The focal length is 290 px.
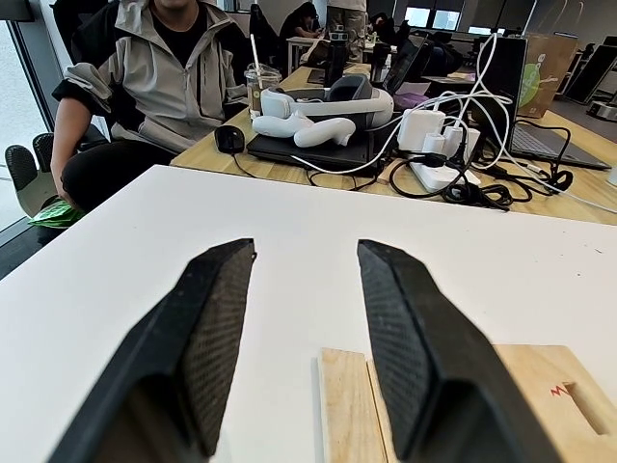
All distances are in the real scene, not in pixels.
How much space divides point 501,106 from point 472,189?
21.6cm

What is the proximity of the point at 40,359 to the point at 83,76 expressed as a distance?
909 millimetres

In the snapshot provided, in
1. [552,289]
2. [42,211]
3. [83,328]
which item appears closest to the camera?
[83,328]

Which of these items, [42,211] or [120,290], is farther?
[42,211]

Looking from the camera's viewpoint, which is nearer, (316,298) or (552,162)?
(316,298)

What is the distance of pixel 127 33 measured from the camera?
32.29 inches

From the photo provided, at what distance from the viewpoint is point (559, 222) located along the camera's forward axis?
1.498 feet

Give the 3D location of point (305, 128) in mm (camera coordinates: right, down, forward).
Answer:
(-3, -213, 564)

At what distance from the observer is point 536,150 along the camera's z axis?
0.720m

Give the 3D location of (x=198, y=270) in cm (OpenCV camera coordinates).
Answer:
(-2.7, 0.8, 7.2)

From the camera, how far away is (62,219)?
134.8 cm

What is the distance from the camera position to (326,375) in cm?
20.8

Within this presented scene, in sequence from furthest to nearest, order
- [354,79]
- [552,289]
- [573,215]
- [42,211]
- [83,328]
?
[42,211] > [354,79] > [573,215] > [552,289] > [83,328]

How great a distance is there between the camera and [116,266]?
1.006 ft

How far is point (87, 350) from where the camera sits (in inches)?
9.11

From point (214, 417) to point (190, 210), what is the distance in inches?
14.58

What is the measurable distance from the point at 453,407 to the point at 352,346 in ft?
0.694

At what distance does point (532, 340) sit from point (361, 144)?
461 millimetres

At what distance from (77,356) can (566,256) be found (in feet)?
1.796

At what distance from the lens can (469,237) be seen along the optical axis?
1.325 ft

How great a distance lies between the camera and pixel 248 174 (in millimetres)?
519

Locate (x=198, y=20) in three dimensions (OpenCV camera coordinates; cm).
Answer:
(-33.1, -66.6, 89.3)

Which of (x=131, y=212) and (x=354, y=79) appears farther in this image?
(x=354, y=79)
